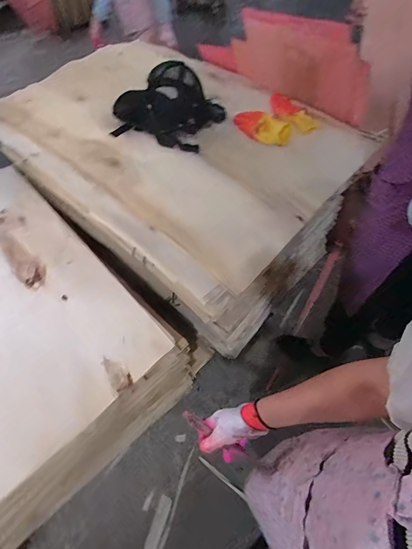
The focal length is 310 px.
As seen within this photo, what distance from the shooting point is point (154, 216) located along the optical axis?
88.2 centimetres

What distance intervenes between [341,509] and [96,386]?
0.684 meters

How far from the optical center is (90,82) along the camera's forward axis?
127.6 cm

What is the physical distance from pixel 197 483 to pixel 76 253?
1.082 metres

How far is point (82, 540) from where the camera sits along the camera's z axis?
3.953ft

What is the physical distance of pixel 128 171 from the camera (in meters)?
0.957

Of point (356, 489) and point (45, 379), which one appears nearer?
point (356, 489)

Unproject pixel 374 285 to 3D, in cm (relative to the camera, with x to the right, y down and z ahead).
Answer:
(62.3, 3.9, 115.1)

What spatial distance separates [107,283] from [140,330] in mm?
193

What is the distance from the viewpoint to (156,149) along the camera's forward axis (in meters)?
1.002

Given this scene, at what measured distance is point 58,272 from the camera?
1.025 m

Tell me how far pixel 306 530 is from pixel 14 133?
138.7cm

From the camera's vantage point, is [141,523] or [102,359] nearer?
[102,359]

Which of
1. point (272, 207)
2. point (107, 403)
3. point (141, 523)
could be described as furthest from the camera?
point (141, 523)

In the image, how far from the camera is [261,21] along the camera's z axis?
40.62 inches

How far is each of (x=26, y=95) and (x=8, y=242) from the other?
1.969 feet

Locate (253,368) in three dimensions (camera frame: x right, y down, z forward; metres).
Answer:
(0.241, 0.478, 1.588)

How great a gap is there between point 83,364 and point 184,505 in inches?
33.40

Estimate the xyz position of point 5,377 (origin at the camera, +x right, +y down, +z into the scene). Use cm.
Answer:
(-57.7, 29.6, 89.6)

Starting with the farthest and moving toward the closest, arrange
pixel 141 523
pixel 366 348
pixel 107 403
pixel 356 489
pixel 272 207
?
pixel 366 348 > pixel 141 523 > pixel 272 207 > pixel 107 403 > pixel 356 489

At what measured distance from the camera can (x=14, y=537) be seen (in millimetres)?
1152

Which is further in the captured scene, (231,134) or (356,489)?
(231,134)

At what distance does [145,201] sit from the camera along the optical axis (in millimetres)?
885
